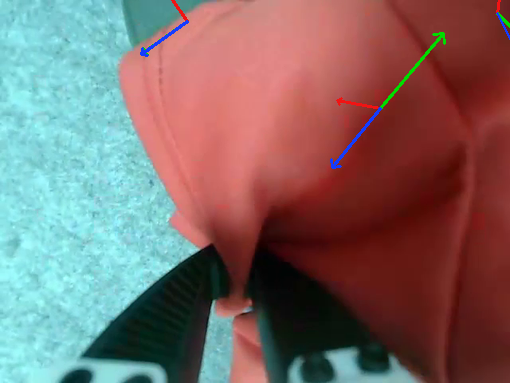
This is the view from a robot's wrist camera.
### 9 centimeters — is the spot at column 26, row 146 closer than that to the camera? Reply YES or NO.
NO

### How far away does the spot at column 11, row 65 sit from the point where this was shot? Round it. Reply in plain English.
The scene depth at the spot at column 11, row 65 is 14 centimeters.

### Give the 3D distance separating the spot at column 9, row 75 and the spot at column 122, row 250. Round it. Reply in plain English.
A straight line from the spot at column 9, row 75 to the spot at column 122, row 250 would be 9 centimeters long.

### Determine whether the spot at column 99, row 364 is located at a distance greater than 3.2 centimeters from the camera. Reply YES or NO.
YES

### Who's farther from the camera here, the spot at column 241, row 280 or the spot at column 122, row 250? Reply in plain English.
Looking at the spot at column 241, row 280 and the spot at column 122, row 250, the one further back is the spot at column 122, row 250.

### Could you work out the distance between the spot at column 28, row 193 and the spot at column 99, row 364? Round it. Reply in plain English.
The spot at column 28, row 193 and the spot at column 99, row 364 sit about 11 centimeters from each other.

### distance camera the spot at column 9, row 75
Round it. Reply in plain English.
Measured from the camera, the spot at column 9, row 75 is 14 centimeters away.

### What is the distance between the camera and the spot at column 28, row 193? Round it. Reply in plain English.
Along the camera's viewing axis, the spot at column 28, row 193 is 16 centimeters out.

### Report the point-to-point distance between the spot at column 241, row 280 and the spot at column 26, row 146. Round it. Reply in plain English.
A straight line from the spot at column 241, row 280 to the spot at column 26, row 146 would be 11 centimeters long.

